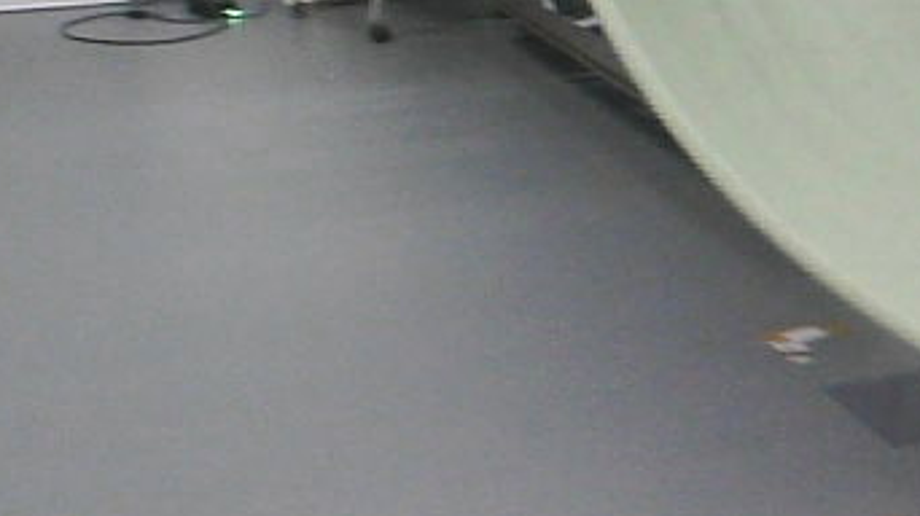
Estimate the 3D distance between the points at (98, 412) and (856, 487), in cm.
107.5
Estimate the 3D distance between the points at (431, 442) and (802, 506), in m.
0.510
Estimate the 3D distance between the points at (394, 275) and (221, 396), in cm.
51.6
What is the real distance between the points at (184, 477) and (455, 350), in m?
0.516
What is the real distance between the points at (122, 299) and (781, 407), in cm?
110.5
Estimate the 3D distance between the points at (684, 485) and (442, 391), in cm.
43.5
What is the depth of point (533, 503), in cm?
169.2
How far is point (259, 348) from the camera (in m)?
2.120
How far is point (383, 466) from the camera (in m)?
1.817
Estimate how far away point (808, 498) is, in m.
1.693
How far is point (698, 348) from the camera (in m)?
2.055
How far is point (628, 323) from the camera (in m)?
2.177
